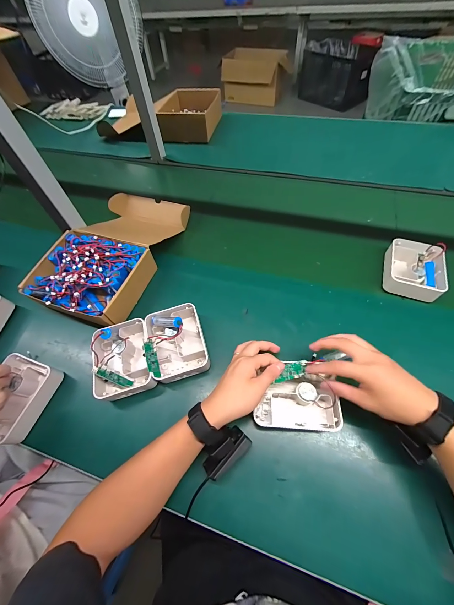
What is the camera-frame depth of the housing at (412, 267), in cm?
50.7
